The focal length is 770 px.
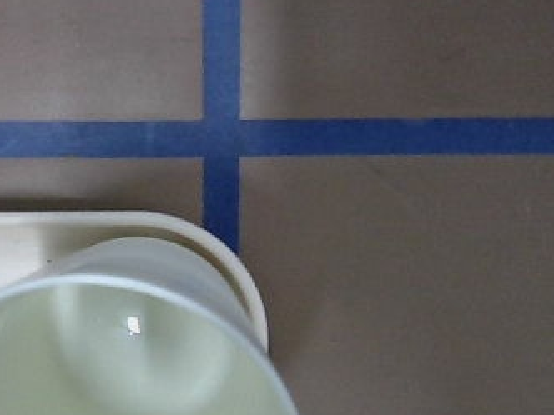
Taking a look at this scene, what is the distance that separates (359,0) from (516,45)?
0.144ft

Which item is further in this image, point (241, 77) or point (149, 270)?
point (241, 77)

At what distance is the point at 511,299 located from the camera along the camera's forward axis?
224 mm

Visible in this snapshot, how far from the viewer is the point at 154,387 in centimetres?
21.9

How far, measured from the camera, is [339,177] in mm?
215

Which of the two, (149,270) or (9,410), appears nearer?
(149,270)

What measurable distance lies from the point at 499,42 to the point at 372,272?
2.78 inches

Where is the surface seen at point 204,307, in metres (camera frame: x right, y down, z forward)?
(-0.014, 0.019, 0.146)

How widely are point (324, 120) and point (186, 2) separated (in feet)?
0.16

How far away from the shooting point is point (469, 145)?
216 mm

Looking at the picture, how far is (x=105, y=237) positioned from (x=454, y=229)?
0.10m

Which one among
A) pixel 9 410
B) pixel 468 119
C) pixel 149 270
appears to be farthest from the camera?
pixel 468 119

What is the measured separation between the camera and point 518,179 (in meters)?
0.22

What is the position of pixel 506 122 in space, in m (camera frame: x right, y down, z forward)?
(0.062, -0.023, 0.216)

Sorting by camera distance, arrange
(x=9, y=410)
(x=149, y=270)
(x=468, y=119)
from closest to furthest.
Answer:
(x=149, y=270) → (x=9, y=410) → (x=468, y=119)

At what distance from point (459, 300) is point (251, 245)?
2.42 inches

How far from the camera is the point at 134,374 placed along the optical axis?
0.22 meters

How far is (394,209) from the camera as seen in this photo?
8.56 inches

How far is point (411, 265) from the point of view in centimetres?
22.1

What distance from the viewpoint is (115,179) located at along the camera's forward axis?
21.1 cm

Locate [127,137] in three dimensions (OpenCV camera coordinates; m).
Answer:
(-0.041, -0.019, 0.209)

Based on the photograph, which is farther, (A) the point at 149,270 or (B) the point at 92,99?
(B) the point at 92,99

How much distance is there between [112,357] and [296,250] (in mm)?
60
